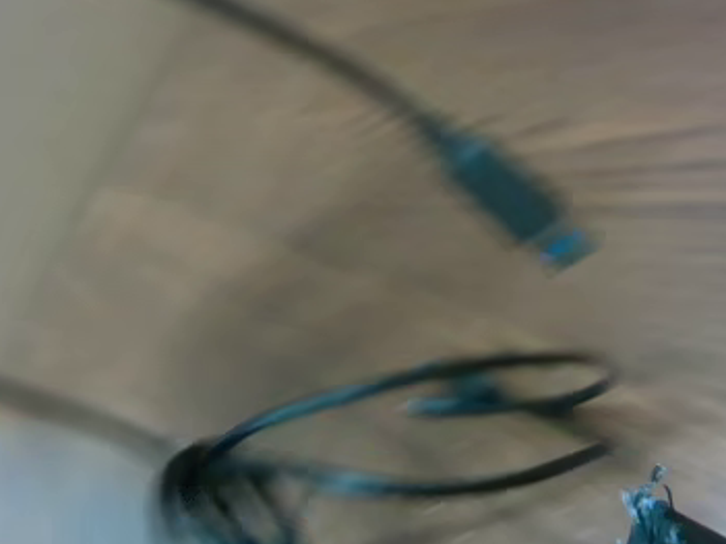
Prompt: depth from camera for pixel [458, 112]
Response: 443 millimeters.

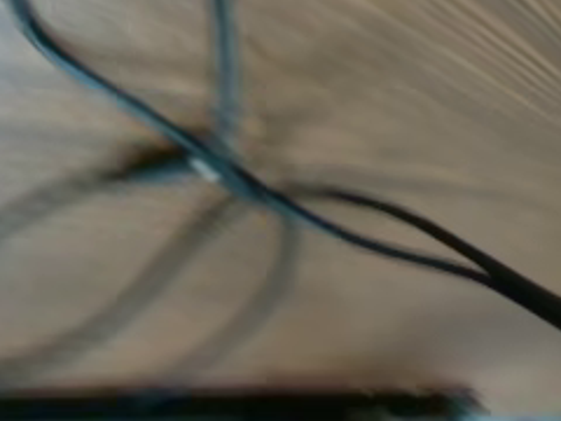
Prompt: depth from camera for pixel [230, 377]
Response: 466 millimeters.

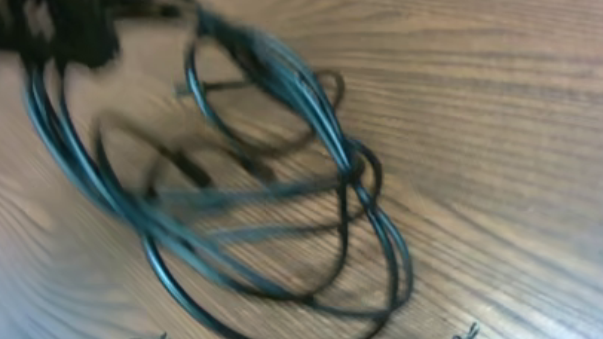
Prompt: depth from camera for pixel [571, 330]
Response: 211 millimeters.

